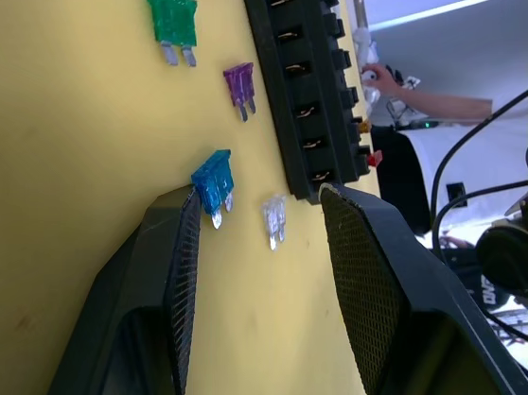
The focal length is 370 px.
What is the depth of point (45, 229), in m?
0.067
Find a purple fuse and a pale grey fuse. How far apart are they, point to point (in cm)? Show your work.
Purple fuse: at (239, 85), depth ≈ 14.1 cm
Pale grey fuse: at (272, 217), depth ≈ 15.4 cm
Difference in the image plane ≈ 5.4 cm
Depth difference = 15.4 - 14.1 = 1.3 cm
Straight-line distance = sqrt(difference in the image plane^2 + depth difference^2) = sqrt(5.4^2 + 1.3^2) = 5.6 cm
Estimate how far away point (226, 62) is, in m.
0.144
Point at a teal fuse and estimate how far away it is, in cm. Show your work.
Pixel: (213, 180)
Opposite edges: (210, 157), (216, 228)
Span in pixels = sqrt((216 - 210)^2 + (228 - 157)^2) = 71 px
Real span ≈ 2.1 cm
Depth = focal length * real span / span in pixels = 370 * 2.1 / 71 = 10.9 cm
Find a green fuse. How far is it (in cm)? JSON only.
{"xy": [173, 19], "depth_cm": 10.4}
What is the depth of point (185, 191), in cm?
9.4
